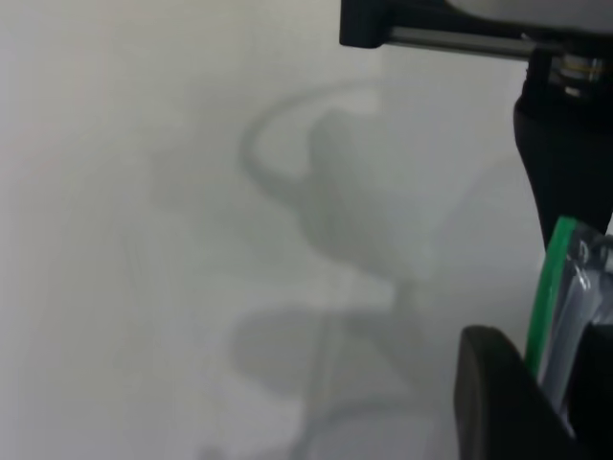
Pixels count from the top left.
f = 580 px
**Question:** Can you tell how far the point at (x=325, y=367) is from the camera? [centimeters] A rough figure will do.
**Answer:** It's 25cm away.

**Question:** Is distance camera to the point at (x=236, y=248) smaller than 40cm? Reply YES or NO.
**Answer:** YES.

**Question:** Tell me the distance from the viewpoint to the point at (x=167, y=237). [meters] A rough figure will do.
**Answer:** That's 0.26m.

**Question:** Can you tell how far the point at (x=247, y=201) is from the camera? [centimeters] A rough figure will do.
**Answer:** Roughly 26cm.

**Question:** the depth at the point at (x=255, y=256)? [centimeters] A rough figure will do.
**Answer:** 26cm, roughly.

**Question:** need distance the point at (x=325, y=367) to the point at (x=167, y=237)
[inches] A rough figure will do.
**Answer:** Straight line: 4in.

